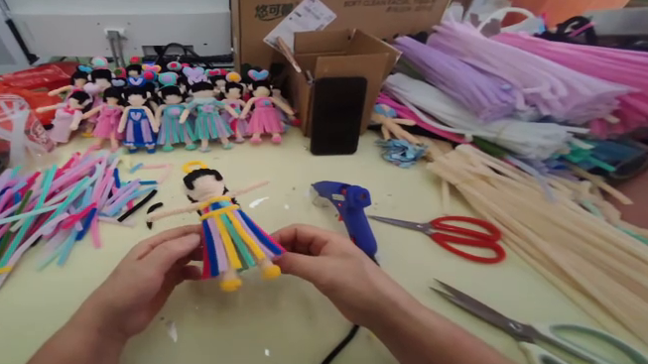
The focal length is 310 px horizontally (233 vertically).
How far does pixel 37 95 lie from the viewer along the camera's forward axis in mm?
476

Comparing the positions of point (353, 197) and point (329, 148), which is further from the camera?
point (329, 148)

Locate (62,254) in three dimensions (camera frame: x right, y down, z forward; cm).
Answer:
(-30.1, 11.8, 31.1)

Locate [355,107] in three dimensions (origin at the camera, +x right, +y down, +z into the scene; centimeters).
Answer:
(4.7, -16.1, 52.7)

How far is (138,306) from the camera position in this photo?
22.7cm

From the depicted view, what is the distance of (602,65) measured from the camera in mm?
501

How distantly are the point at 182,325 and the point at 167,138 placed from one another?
0.36m

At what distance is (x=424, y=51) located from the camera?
1.940 ft

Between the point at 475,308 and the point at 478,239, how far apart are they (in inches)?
4.48

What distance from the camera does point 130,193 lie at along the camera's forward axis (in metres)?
0.40

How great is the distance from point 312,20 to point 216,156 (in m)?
0.39

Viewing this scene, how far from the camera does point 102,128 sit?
45.3 cm

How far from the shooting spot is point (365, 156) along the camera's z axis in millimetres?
572

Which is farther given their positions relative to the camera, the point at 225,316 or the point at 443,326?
the point at 225,316

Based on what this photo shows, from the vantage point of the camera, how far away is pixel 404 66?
0.60 m

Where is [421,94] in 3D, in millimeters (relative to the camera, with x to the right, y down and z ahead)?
(158, -202, 583)

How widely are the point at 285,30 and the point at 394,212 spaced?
0.48 metres

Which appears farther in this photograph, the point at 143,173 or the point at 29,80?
the point at 29,80

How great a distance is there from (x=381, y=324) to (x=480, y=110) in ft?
1.24

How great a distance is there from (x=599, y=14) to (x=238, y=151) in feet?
2.42

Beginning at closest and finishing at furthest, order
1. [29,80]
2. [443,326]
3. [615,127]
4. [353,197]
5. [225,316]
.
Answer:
[443,326], [225,316], [353,197], [615,127], [29,80]

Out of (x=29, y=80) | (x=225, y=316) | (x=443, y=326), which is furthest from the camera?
(x=29, y=80)

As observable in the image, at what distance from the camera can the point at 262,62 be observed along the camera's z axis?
62.1 centimetres
